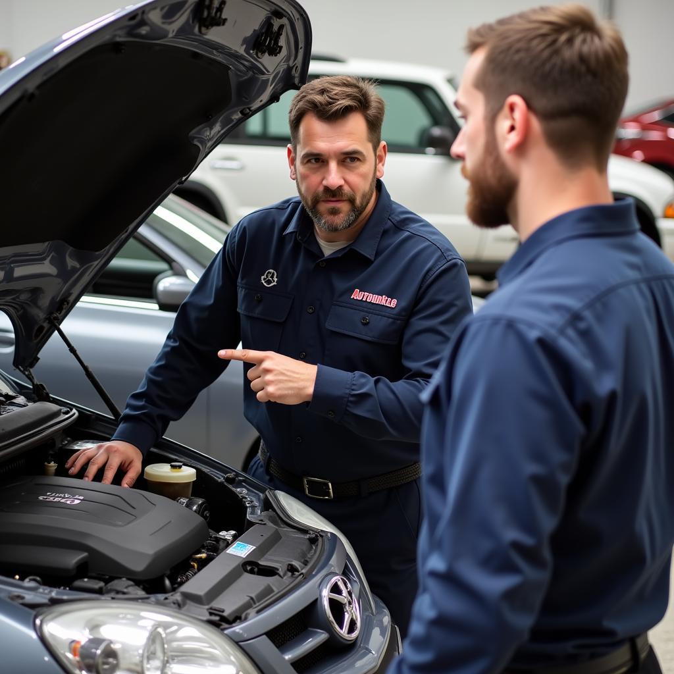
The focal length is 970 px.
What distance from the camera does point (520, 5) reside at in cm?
1341

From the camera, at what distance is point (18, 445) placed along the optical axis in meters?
2.12

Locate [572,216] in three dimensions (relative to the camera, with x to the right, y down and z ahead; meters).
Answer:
(0.30, -0.16, 1.25)

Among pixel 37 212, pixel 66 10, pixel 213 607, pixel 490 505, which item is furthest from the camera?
pixel 66 10

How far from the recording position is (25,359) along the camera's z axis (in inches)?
100

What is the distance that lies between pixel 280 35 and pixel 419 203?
523 cm

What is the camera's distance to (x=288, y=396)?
214cm

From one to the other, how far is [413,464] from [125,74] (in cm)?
118

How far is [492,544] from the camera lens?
1.14 metres

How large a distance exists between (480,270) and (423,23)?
6.12 metres

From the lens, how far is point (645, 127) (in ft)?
34.9

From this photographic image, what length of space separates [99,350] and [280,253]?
1.40 meters

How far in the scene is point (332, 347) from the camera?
96.3 inches

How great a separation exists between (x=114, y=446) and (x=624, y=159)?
275 inches

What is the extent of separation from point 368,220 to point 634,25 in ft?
40.8

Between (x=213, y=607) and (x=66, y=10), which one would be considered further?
(x=66, y=10)

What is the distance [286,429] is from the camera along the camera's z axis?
247cm

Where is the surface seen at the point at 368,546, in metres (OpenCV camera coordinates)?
(0.08, 0.53, 2.47)

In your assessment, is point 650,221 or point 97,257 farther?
point 650,221

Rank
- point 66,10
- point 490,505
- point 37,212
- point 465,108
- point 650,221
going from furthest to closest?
1. point 66,10
2. point 650,221
3. point 37,212
4. point 465,108
5. point 490,505

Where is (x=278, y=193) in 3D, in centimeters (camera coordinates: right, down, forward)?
(-44, -107, 722)

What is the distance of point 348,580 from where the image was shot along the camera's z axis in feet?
7.07
